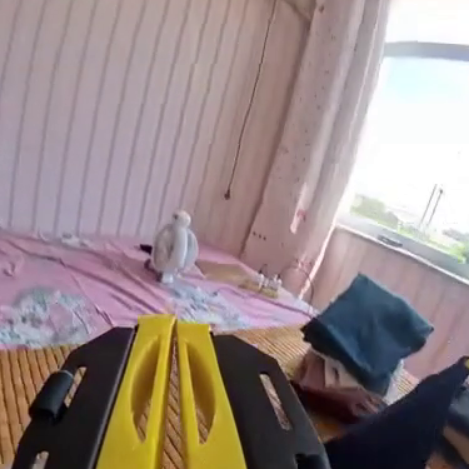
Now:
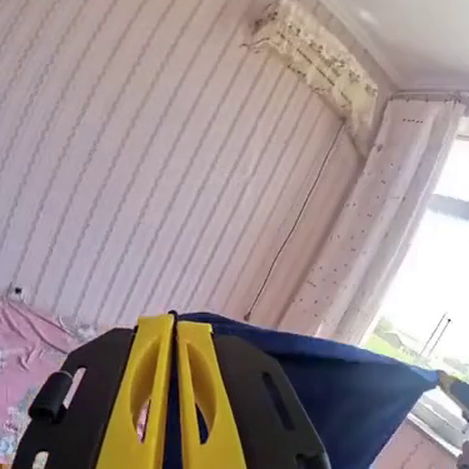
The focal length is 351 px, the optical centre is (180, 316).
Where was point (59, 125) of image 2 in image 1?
out of view
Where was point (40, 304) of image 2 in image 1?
[18, 226]
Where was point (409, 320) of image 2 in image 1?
[390, 164]
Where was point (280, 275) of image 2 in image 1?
[252, 151]
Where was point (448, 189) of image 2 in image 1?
[399, 35]
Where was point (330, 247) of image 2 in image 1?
[295, 112]
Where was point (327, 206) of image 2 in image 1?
[282, 74]
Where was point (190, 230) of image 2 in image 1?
[148, 123]
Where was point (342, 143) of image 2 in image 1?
[281, 8]
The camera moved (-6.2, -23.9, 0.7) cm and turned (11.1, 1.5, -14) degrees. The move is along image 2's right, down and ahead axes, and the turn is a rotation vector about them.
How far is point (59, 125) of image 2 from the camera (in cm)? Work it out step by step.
Match in image 1: out of view, so can't triangulate
Depth ≈ 142.3 cm
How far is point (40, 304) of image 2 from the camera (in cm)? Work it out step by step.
Match in image 1: (18, 226)
Lens distortion: too large to triangulate
Depth ≈ 173.5 cm
